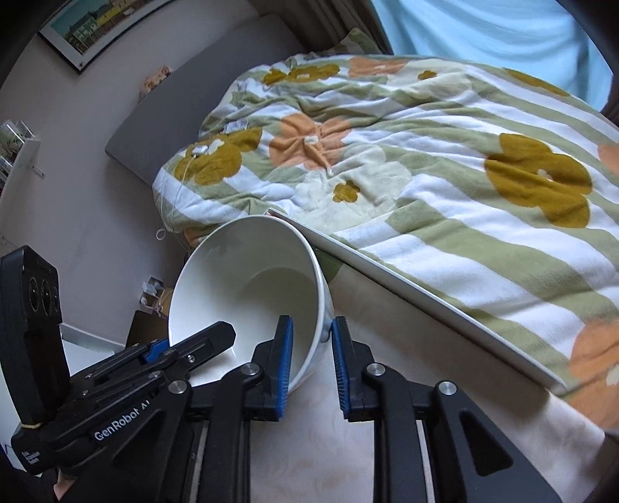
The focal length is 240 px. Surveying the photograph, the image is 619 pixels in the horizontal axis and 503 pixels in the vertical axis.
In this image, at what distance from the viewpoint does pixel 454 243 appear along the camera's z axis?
0.32 m

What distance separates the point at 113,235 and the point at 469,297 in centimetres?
126.4

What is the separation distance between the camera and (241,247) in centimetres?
15.9

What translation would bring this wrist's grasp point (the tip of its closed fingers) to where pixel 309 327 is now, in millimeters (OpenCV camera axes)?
(-2, 3, 16)

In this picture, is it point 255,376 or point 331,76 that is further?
point 331,76

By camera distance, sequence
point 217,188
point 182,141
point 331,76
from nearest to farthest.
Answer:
point 217,188, point 331,76, point 182,141

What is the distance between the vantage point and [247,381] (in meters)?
0.07

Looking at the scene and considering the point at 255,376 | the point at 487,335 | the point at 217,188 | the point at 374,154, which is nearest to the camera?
the point at 255,376

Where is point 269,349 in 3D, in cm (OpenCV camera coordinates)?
(-1.7, 3.5, 9.1)

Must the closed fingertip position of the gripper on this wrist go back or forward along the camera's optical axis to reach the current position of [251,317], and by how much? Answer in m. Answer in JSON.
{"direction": "forward", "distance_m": 0.039}

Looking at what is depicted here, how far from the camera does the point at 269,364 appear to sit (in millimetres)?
82

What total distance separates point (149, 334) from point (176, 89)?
92.9cm

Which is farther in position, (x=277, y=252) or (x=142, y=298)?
(x=142, y=298)

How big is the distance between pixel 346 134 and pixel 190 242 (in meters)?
0.54

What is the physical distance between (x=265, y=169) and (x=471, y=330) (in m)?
0.62

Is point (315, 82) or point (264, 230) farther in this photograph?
point (315, 82)

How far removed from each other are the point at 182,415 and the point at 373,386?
0.207 feet

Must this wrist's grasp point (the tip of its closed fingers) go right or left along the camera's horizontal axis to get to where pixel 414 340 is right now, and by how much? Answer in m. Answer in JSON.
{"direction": "right", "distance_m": 0.068}

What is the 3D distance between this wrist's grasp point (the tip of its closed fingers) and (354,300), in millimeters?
55

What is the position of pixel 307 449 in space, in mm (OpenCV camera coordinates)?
(-2, 139, 140)

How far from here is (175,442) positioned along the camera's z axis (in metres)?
0.04

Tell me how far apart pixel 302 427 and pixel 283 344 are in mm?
106

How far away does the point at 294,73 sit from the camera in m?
0.73

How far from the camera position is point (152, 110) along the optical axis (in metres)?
0.62

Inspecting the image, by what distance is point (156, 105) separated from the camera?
2.050 ft

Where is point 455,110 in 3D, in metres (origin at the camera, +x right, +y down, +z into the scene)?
(0.366, -0.391, 0.422)

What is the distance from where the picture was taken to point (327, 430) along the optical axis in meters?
0.14
